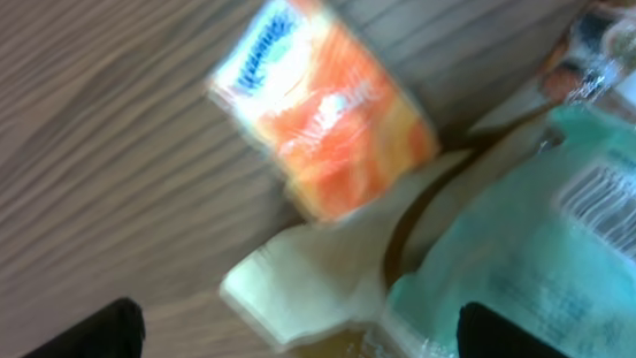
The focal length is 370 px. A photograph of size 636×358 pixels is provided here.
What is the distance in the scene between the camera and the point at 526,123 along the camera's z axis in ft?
0.372

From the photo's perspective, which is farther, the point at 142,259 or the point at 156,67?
the point at 142,259

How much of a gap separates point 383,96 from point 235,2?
74mm

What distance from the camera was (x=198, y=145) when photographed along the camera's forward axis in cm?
16.8

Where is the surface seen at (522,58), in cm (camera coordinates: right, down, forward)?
(7.2, -4.2, 13.2)

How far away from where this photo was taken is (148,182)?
0.585 feet

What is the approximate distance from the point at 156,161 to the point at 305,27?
0.325 ft

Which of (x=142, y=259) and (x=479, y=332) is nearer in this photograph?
(x=479, y=332)

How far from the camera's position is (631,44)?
0.343 ft

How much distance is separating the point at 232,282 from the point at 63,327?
0.124 metres

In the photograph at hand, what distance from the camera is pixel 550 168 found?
3.89 inches

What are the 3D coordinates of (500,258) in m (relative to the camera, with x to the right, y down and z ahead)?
(0.049, 0.021, 0.101)

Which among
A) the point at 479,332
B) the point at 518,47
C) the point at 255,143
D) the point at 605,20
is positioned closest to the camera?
the point at 479,332

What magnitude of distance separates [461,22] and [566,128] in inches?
2.18

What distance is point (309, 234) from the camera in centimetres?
15.5

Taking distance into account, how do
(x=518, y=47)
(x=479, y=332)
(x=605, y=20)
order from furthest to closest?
(x=518, y=47) → (x=605, y=20) → (x=479, y=332)

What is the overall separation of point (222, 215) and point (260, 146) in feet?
0.127

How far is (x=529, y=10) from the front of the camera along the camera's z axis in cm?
12.8

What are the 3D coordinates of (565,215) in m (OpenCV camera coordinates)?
(0.062, 0.009, 0.094)

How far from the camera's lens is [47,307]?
0.703 feet

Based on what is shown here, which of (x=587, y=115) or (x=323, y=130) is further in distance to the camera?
(x=323, y=130)

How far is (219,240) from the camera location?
17.7cm
